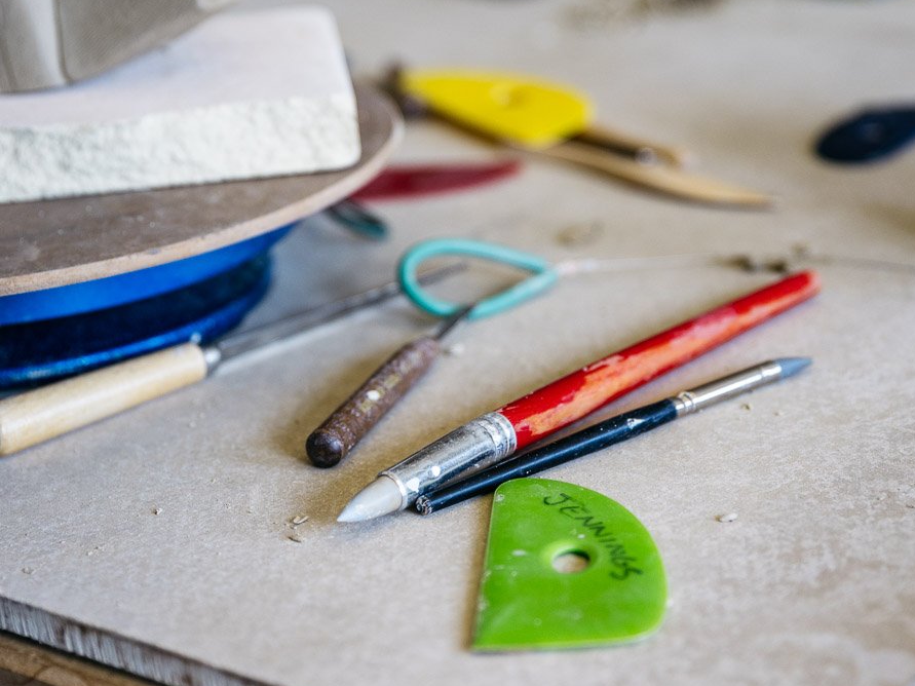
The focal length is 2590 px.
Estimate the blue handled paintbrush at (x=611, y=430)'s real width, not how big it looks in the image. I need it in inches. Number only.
0.3
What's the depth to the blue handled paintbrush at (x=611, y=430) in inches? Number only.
37.2
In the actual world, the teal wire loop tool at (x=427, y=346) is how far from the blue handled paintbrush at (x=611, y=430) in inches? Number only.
4.0
